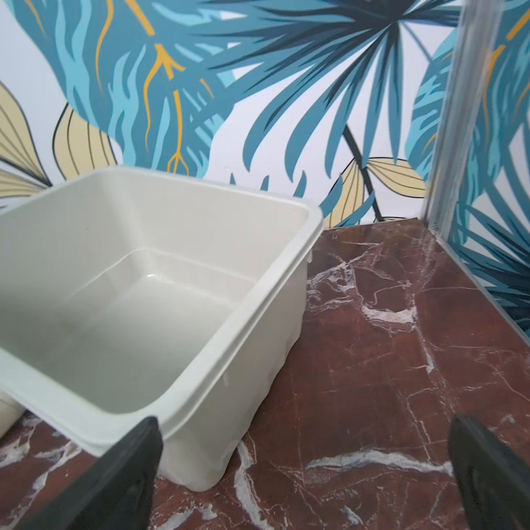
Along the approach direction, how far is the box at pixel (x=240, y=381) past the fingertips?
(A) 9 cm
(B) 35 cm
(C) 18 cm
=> A
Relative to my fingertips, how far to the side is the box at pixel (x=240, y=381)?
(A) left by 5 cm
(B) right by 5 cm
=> A
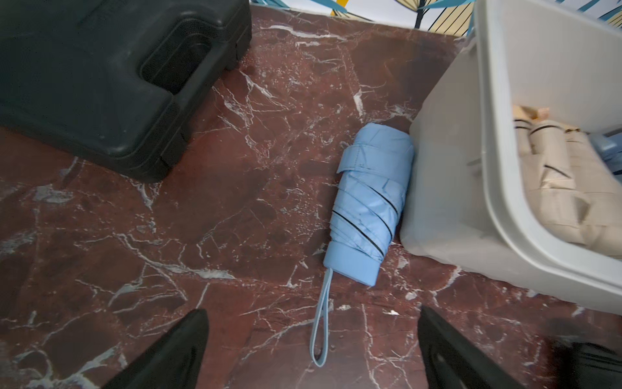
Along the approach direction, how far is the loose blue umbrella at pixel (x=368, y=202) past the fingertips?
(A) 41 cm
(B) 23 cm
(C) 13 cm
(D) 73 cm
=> C
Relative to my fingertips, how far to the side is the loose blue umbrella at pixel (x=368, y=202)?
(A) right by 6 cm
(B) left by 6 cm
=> A
